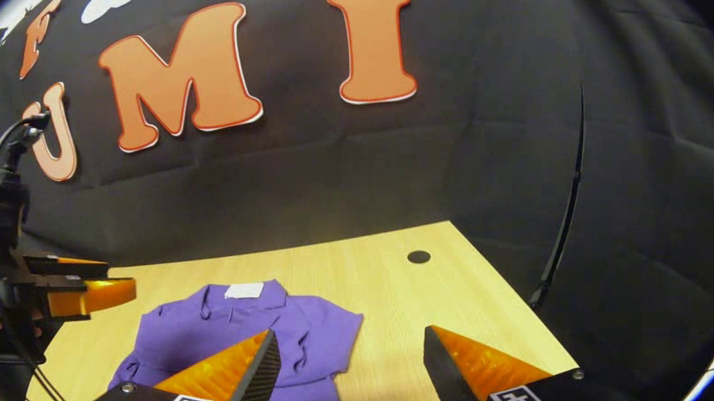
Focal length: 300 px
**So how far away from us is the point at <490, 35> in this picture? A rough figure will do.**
It's about 0.48 m away.

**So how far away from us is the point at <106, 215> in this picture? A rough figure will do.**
It's about 0.57 m away.

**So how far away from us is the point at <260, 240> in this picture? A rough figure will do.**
It's about 0.72 m away.

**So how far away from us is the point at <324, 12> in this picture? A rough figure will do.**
It's about 0.42 m away.

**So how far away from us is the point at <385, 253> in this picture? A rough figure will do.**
It's about 0.69 m away.

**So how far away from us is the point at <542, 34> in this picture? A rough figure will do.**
It's about 0.47 m away.

